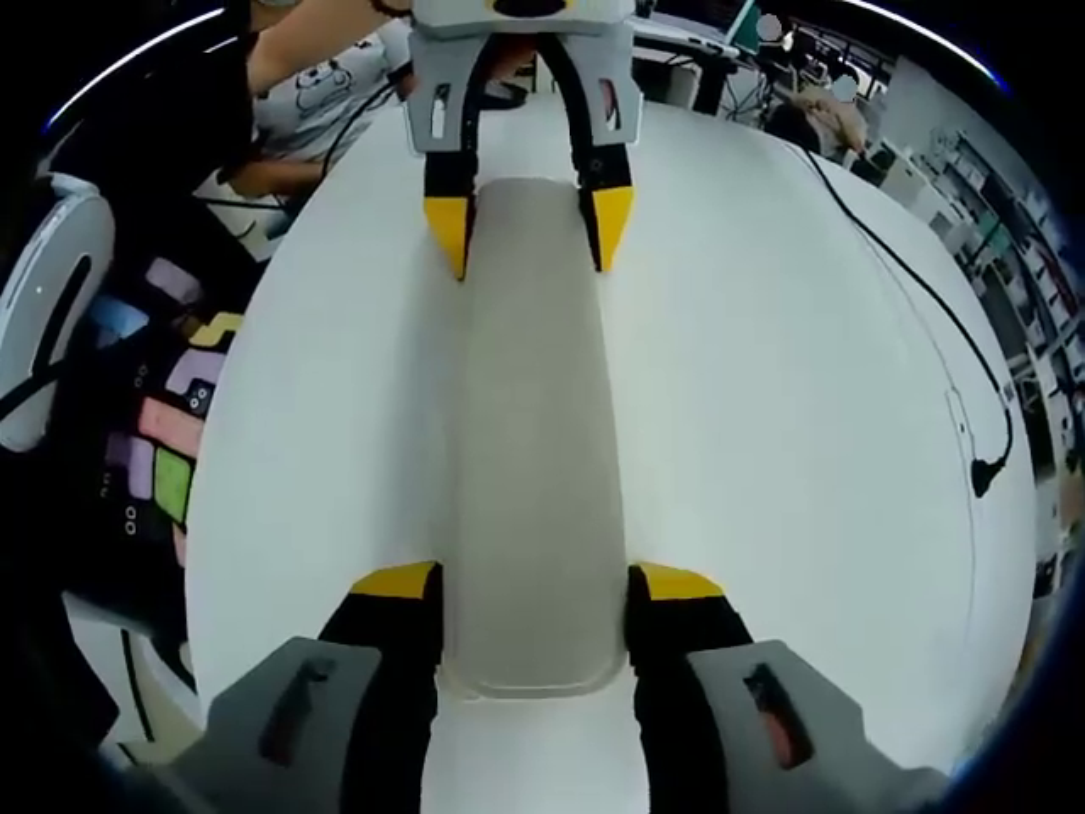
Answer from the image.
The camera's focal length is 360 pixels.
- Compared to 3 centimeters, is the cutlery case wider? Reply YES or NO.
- YES
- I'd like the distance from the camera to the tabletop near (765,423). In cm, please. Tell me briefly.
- About 14.7 centimeters.
